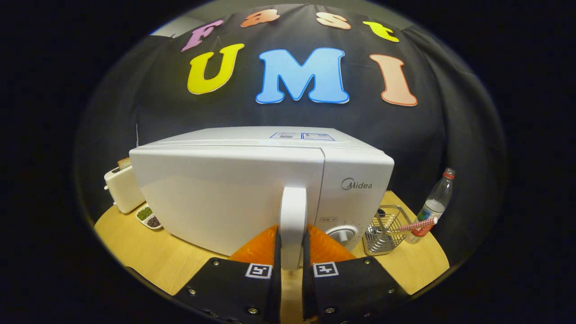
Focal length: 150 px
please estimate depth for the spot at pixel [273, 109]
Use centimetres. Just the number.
51.1

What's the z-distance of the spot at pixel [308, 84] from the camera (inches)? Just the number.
18.1

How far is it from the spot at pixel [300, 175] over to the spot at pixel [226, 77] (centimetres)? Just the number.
65.0

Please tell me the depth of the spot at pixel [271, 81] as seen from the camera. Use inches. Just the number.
18.7

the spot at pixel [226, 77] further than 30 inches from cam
No.

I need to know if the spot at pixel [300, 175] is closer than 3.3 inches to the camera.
No.

